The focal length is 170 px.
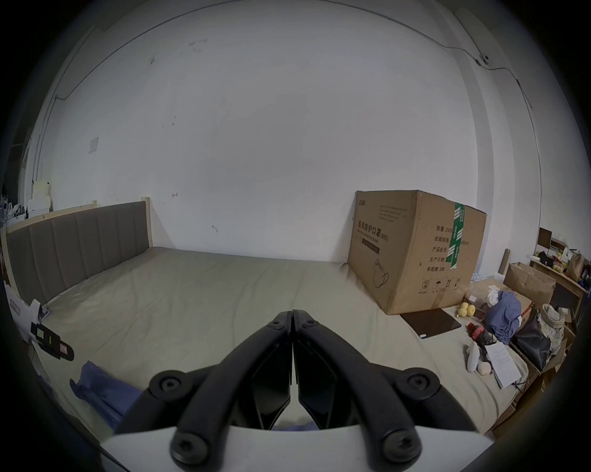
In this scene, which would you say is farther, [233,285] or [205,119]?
[205,119]

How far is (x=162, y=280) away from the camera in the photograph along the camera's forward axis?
665 mm

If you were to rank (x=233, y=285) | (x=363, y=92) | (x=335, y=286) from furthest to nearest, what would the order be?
(x=363, y=92), (x=335, y=286), (x=233, y=285)

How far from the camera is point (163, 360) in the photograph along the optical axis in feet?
0.948

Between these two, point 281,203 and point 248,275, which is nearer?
point 248,275

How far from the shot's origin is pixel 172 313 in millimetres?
475

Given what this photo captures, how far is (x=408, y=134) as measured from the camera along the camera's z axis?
3.228ft

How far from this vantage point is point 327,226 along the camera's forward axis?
1136 mm

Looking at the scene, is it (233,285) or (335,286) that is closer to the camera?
(233,285)

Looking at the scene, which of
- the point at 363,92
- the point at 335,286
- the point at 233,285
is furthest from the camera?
the point at 363,92

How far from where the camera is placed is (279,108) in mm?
939

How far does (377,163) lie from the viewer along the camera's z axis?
1.044 metres

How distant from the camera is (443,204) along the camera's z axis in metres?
0.500

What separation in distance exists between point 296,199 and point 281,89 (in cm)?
78.9

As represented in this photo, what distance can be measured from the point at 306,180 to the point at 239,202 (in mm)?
450

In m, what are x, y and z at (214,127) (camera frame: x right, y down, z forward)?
(-0.543, -0.732, 0.943)

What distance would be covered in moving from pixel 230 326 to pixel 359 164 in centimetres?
113.6

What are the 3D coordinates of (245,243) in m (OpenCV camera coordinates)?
(-0.332, 0.049, 1.137)

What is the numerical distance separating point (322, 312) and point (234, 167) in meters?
0.968

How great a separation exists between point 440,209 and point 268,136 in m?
1.013

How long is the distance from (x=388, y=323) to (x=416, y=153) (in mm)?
1204

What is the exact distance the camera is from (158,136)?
91.3 centimetres

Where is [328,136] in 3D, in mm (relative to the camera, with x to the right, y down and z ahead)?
(211, -644, 997)
